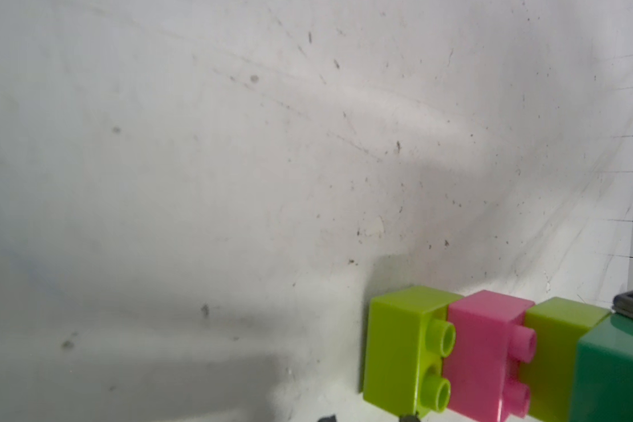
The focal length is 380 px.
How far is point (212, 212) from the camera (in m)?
0.081
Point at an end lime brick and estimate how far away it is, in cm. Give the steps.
Position in the image: (401, 352)
Edges: (365, 345), (447, 356)
Span in the image = sqrt((447 - 365)^2 + (356 - 345)^2) = 83 px
True span: about 2.5 cm
Distance from the camera = focal length * true span / span in the image = 380 * 2.5 / 83 = 11.4 cm
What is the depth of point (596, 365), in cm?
9.5
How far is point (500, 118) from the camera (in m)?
0.194
